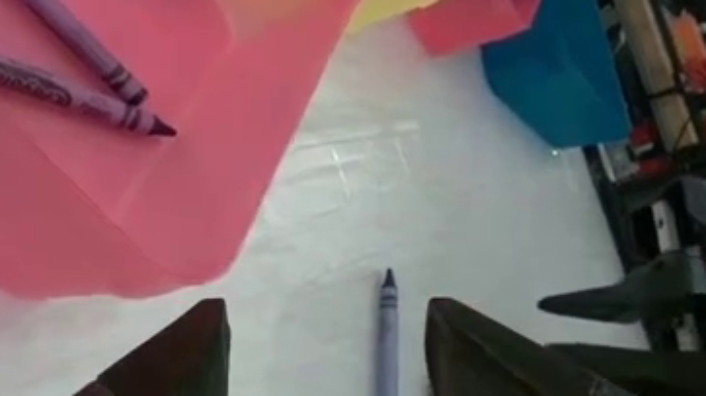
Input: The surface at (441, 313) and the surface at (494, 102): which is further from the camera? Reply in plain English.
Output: The surface at (494, 102).
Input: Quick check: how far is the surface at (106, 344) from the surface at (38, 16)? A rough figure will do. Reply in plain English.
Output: 12 cm
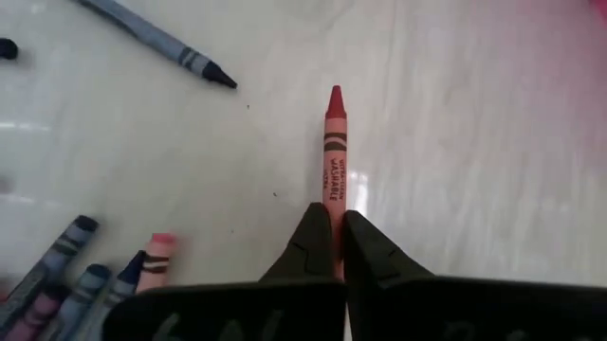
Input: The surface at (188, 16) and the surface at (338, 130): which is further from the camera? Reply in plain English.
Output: The surface at (188, 16).
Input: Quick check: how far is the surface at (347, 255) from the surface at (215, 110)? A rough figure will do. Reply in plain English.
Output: 8 cm
